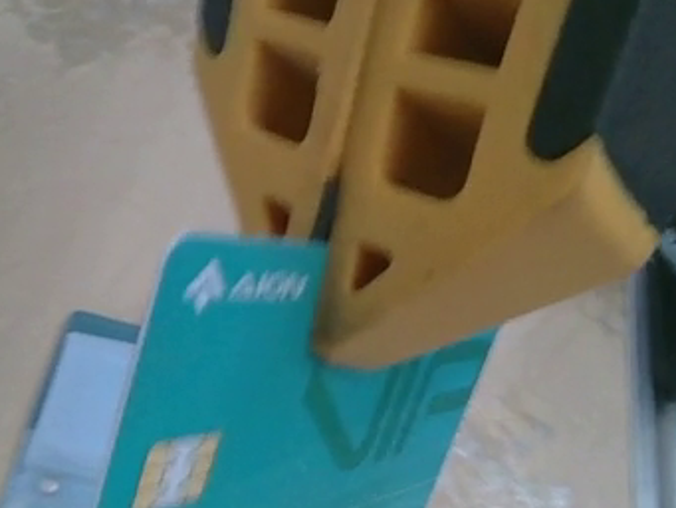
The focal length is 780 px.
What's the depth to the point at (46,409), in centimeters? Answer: 28.8 cm.
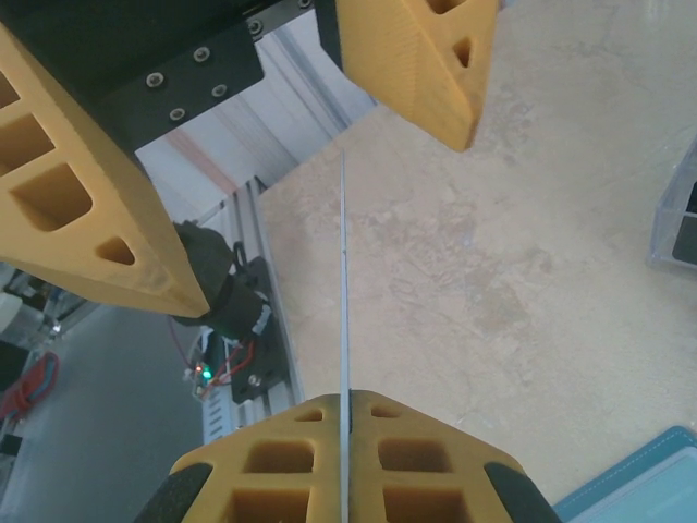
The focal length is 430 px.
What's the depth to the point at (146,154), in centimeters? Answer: 67.6 cm.
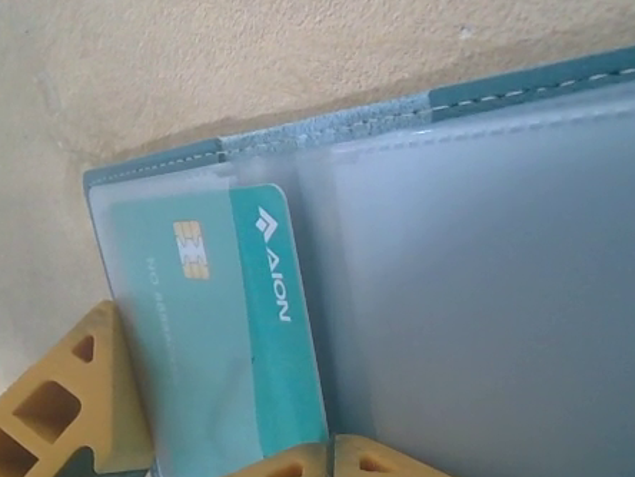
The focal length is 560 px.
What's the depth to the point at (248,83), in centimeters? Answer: 10.0 cm.
